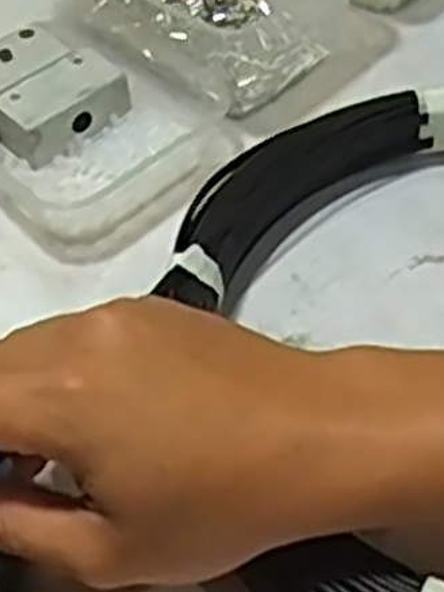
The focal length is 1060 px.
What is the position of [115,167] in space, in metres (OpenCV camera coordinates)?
(-0.054, -0.065, 0.532)

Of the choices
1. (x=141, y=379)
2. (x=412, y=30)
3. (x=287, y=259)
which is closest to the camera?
(x=141, y=379)

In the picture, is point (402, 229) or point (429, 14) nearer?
point (402, 229)

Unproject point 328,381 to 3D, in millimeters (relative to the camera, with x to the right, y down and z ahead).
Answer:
(34, 27, 344)

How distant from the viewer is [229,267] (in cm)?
44.5

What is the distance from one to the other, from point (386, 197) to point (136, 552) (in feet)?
0.791

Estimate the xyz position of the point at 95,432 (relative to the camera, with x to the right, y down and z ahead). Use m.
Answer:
(-0.037, 0.039, 0.318)

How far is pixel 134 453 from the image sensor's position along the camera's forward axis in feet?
1.049

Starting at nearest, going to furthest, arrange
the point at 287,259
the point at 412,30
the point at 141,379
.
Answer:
1. the point at 141,379
2. the point at 287,259
3. the point at 412,30

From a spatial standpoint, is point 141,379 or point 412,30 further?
point 412,30

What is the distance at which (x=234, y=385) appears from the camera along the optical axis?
0.334 meters

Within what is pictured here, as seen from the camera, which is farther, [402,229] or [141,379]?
[402,229]

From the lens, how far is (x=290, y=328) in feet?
1.536

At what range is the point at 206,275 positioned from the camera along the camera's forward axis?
1.440 feet

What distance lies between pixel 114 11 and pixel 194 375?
324 mm

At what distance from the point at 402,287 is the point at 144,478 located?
197 mm

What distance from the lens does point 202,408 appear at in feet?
1.064

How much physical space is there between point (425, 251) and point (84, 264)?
0.159 m

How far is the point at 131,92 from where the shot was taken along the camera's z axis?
567 mm

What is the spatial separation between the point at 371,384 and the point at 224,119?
0.246 meters

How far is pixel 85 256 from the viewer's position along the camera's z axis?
50.5 cm

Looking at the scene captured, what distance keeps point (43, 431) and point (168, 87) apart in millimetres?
288

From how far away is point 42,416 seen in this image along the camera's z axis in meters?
0.318
